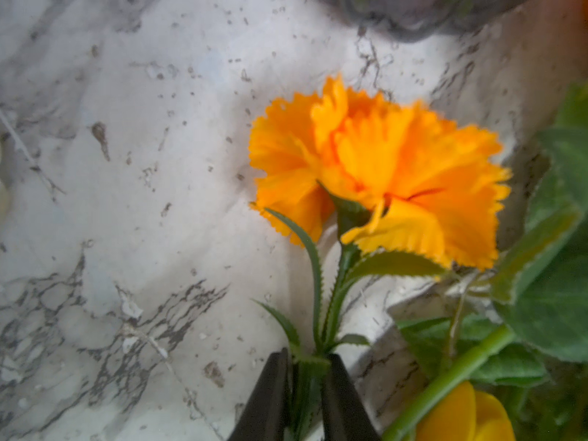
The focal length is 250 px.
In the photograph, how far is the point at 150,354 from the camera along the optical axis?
9.9 cm

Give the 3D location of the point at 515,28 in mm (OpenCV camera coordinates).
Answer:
(83, -68, 91)

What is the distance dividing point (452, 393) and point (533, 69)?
0.371 feet

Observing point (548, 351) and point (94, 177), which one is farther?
point (94, 177)

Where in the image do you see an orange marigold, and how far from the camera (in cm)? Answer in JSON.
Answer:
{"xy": [377, 171], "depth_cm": 6.7}

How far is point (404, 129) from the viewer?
0.215ft

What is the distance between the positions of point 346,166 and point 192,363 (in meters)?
0.092

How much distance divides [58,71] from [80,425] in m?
0.131

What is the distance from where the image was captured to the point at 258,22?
96 mm

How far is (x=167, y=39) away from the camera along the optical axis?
0.321ft

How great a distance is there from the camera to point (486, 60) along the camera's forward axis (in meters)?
0.092

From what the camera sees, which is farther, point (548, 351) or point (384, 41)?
point (384, 41)

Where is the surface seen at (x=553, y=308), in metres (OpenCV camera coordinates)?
(0.071, 0.023, 0.064)

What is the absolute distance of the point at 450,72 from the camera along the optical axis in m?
0.093

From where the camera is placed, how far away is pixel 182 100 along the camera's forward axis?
0.098 m

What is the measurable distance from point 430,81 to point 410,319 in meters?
0.086

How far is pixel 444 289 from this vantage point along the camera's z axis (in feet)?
0.305
